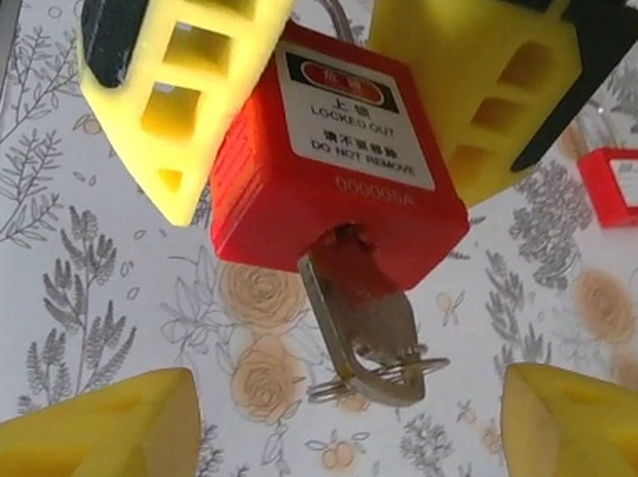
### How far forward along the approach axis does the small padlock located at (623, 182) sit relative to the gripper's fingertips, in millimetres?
267 mm

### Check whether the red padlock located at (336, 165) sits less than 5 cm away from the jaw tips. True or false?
true

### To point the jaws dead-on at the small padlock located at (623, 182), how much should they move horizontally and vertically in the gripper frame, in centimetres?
right 16.5 cm; down 10.7 cm

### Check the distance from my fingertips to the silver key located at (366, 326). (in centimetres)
1.1 cm

